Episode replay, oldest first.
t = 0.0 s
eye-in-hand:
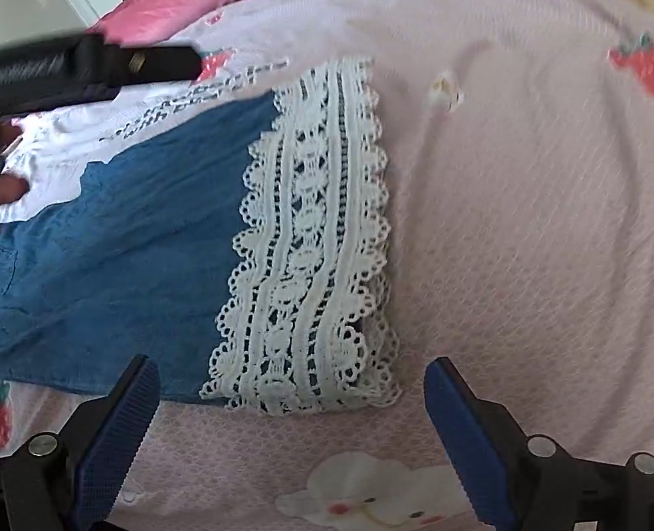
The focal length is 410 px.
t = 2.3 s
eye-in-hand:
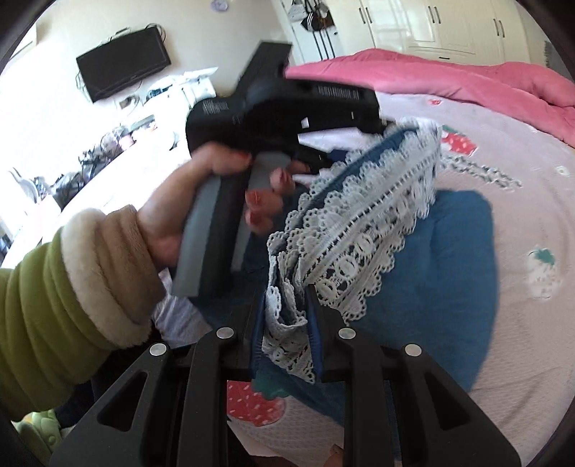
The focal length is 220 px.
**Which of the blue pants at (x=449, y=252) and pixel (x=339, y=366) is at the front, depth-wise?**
pixel (x=339, y=366)

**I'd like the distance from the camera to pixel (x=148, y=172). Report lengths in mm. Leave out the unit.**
1228

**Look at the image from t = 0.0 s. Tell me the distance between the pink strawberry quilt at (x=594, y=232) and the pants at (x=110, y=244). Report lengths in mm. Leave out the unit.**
258

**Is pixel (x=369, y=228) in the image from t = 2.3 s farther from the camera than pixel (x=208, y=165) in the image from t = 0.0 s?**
No.

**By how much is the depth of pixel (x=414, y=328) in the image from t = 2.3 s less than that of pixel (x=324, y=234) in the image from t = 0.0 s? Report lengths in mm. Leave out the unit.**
50

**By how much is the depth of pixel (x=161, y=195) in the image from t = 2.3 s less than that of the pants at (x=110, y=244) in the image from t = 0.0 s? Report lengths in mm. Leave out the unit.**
106

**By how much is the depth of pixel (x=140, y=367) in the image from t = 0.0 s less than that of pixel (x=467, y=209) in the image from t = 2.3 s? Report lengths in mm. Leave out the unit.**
50

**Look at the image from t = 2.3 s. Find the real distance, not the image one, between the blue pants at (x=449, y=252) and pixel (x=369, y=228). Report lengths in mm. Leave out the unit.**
76

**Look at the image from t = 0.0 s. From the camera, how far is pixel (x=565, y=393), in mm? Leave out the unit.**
118

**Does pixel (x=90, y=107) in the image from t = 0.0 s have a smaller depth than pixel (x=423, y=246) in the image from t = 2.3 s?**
No.

